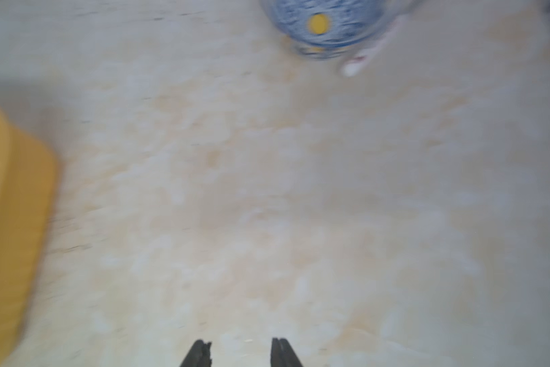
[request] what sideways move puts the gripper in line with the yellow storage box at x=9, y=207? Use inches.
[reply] left by 7.6 in
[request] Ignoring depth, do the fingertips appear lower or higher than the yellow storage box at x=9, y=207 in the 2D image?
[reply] lower
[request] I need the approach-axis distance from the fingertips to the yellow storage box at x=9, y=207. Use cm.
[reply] 10.5 cm
